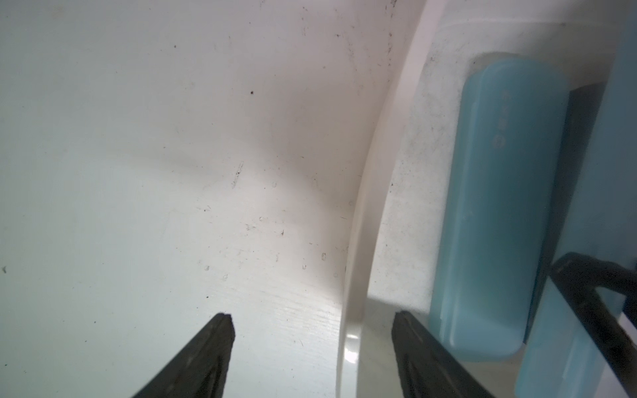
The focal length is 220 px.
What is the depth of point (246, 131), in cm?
16.1
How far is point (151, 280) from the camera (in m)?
0.163
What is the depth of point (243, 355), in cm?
17.7
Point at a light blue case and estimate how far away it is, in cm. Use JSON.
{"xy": [514, 102], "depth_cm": 15.5}
